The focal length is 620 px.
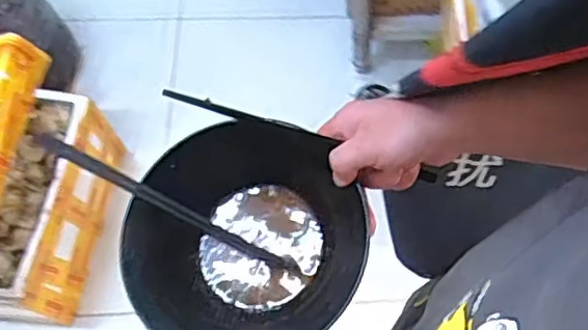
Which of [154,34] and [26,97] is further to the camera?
[154,34]

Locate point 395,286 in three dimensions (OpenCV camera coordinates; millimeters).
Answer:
(228, 270, 1369)

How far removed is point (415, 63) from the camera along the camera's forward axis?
1603 mm

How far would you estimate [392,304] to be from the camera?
1354mm

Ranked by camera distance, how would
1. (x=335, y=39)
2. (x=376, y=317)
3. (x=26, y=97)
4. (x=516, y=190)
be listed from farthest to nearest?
(x=335, y=39)
(x=376, y=317)
(x=26, y=97)
(x=516, y=190)

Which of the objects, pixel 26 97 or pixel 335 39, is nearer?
pixel 26 97

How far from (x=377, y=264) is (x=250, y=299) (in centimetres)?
89.0

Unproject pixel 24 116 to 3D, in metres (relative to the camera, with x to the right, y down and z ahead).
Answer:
(-0.463, -0.087, 1.200)

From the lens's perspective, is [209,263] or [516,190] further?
[516,190]

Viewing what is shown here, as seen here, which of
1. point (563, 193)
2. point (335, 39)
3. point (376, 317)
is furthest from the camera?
point (335, 39)

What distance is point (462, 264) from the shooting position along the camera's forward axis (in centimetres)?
47.7

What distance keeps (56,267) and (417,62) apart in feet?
3.152

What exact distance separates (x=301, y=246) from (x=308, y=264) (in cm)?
1.6

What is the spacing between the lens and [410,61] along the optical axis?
1582 millimetres

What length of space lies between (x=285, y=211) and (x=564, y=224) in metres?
0.292

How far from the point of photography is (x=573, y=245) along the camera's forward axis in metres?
0.282

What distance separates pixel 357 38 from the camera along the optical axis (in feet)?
4.903

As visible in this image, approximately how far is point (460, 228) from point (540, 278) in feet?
1.462

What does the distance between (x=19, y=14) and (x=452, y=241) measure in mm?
1107

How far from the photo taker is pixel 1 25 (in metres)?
1.432

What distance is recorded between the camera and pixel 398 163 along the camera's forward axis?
0.471 meters

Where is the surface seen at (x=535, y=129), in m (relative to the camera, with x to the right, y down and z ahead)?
(0.185, -0.027, 0.453)

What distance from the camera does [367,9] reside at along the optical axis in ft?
4.658
